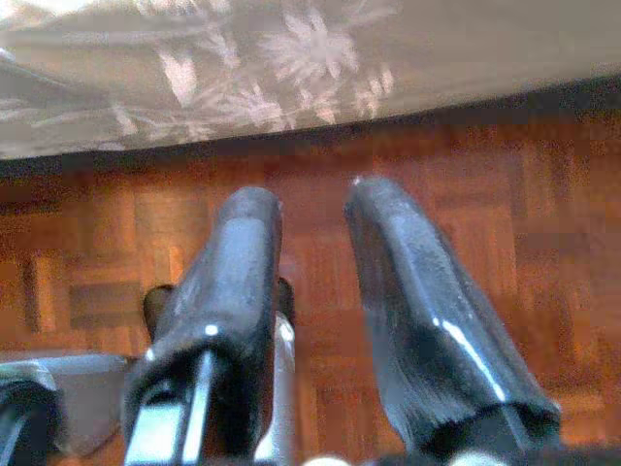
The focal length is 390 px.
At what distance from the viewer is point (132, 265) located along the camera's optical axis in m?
0.680

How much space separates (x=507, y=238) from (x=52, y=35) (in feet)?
2.221

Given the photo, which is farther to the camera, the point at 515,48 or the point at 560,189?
the point at 560,189

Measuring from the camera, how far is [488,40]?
30.4 centimetres

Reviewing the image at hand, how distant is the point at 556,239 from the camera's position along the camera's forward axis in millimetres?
674

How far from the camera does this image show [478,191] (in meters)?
0.669

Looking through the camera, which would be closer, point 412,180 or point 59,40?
point 59,40

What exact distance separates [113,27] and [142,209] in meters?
0.459

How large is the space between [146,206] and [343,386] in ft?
1.515

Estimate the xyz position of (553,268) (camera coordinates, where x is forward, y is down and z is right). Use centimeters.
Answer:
(67.7, 7.0, 42.5)

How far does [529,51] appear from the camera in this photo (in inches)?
12.71

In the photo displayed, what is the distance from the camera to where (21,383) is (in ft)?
1.005

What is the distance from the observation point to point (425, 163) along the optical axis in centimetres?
66.3

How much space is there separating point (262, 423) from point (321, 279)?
591mm

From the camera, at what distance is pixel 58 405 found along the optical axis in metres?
0.321

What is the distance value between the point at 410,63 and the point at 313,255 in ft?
1.259

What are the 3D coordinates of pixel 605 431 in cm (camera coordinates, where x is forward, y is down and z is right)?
(67.4, 35.2, 51.2)

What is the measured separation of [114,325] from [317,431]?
399 mm

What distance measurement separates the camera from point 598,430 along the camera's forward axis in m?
0.674

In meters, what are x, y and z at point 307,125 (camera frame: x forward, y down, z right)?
(0.420, -0.111, -0.004)

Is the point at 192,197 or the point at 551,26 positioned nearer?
the point at 551,26
